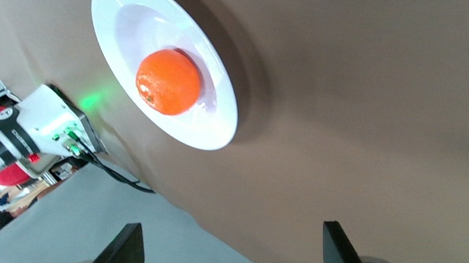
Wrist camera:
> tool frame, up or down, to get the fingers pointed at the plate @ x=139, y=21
up
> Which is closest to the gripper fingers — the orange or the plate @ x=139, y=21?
the orange
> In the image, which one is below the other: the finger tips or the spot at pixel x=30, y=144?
the finger tips
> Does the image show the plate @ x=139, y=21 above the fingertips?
yes
